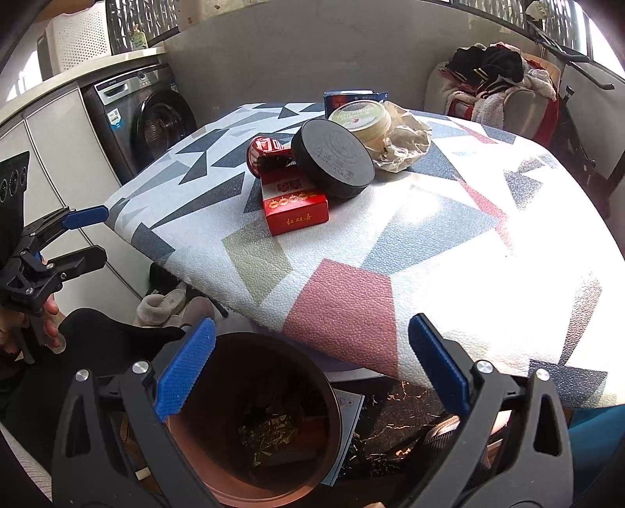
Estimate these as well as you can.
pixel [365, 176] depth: 23.1 centimeters
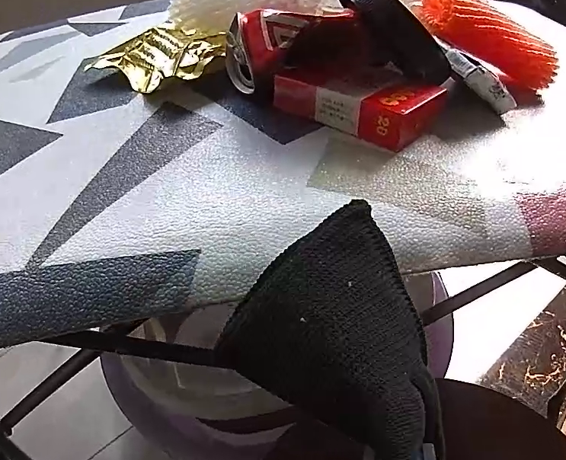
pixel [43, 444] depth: 62.2 centimeters
